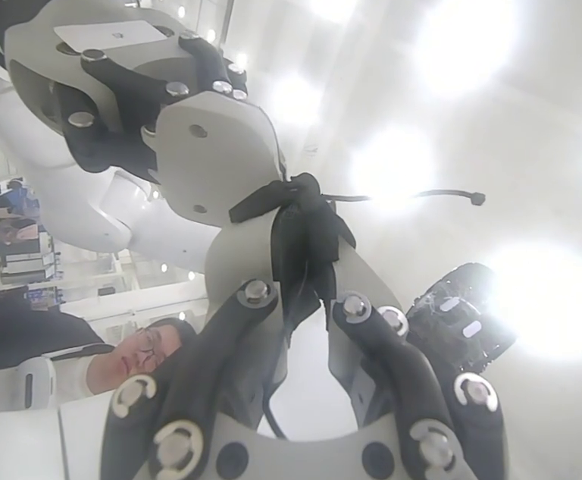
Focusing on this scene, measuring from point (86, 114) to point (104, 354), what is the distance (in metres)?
1.031

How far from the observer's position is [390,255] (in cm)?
471.6

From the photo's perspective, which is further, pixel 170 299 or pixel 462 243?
pixel 170 299

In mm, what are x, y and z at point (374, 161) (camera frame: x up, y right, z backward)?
(1125, 1190, -4575)

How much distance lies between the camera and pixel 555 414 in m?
4.093

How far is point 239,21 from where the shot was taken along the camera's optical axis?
550.4cm

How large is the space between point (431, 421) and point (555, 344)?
204.87 inches

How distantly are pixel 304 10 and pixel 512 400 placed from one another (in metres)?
6.091

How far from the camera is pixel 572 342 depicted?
12.714 feet

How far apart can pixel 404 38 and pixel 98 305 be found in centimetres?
624.5

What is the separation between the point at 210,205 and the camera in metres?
0.141

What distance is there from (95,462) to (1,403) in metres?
0.849

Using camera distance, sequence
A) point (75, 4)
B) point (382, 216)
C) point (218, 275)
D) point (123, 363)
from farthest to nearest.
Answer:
1. point (382, 216)
2. point (123, 363)
3. point (75, 4)
4. point (218, 275)

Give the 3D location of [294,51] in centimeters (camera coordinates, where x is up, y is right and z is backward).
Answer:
(290.0, 7.0, -499.3)

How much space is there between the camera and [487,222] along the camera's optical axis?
3.987 meters

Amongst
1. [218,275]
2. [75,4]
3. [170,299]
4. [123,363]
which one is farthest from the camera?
[170,299]

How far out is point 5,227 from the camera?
15.313ft

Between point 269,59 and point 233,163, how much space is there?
5.931m

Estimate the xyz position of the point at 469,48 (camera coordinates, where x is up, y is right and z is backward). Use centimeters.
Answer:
(223.2, 207.5, -363.1)

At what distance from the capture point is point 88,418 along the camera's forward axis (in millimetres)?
298

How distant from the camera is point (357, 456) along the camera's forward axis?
6.5 centimetres

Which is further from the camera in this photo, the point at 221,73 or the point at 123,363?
the point at 123,363

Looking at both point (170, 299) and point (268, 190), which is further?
point (170, 299)
